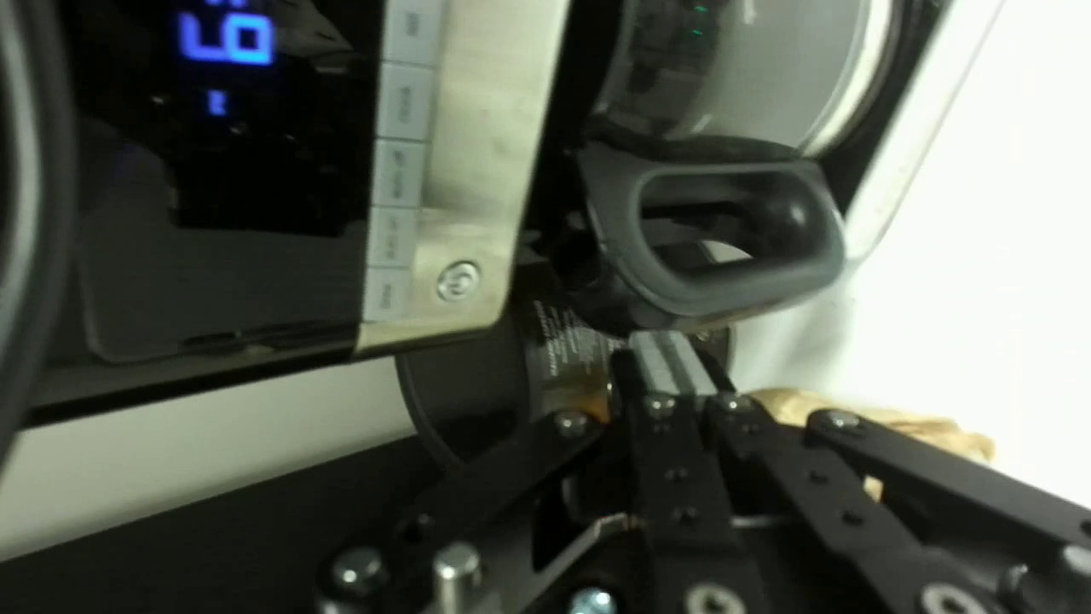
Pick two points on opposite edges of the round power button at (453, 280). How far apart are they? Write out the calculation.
True size ≈ 1.3 cm
Edges: (437, 280), (479, 280)
Size in the image = 479 - 437 = 42 px
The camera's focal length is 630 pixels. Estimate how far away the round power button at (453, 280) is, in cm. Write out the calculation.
Depth = focal length × true size / size in the image = 630 × 1.3 / 42 = 19.5 cm
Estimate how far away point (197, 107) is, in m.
0.123
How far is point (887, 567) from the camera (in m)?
0.079
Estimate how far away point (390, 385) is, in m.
0.501
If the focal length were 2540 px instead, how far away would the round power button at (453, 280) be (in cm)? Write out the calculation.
Depth = focal length × true size / size in the image = 2540 × 1.3 / 42 = 78.6 cm
